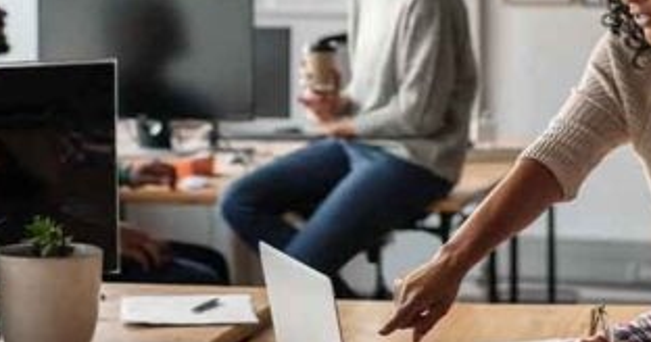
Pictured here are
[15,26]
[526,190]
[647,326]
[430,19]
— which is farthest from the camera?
[15,26]

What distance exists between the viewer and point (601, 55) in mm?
3209

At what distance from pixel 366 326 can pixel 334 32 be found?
456 centimetres

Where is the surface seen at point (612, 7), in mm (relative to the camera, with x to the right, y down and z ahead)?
(458, -262, 3144)

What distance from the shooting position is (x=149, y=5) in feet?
19.1

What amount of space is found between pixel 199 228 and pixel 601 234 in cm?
154

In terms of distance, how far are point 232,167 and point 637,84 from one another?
2.84 meters

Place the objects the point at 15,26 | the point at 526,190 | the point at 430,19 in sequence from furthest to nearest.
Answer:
the point at 15,26 > the point at 430,19 > the point at 526,190

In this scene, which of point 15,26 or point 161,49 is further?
point 15,26

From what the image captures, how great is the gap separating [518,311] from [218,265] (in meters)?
2.40

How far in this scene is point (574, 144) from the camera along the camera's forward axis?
3.17 metres

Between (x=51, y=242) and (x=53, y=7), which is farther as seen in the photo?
(x=53, y=7)

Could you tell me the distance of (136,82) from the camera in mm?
5854

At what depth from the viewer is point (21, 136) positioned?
2963 mm

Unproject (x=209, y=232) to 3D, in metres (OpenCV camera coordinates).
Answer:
(-0.40, 0.22, 6.96)

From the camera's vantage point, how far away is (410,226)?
5.56 metres

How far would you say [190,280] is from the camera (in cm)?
516

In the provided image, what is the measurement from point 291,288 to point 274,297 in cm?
15

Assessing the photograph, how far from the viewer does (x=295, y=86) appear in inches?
301

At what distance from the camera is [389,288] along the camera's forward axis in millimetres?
7078

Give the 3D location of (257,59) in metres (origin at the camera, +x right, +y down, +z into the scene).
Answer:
(-0.21, -0.35, 6.27)

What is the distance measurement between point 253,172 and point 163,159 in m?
0.36

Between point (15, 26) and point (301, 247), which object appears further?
point (15, 26)
